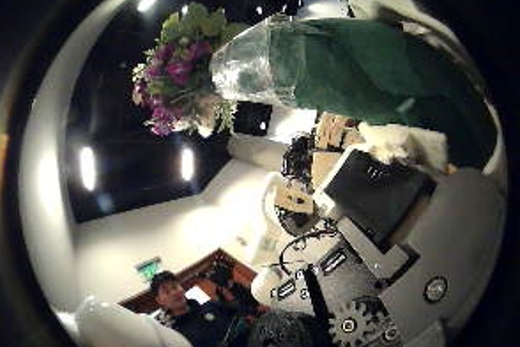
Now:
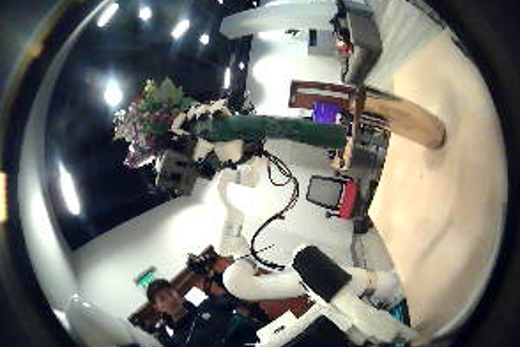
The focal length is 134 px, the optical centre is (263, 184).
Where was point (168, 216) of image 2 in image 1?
[181, 212]
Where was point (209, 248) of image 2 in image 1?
[218, 249]
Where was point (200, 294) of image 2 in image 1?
[202, 293]
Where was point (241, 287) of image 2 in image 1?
[266, 291]
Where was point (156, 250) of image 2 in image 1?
[164, 242]
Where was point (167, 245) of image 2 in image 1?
[176, 239]
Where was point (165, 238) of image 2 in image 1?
[175, 232]
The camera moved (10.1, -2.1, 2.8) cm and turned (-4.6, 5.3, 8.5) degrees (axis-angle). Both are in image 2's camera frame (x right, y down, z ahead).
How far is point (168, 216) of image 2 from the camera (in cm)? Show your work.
Same point in image 1: (181, 212)
Lens distortion: too large to triangulate
Depth ≈ 204.2 cm
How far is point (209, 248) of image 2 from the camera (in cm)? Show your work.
Same point in image 1: (218, 249)
Lens distortion: too large to triangulate
Depth ≈ 166.6 cm
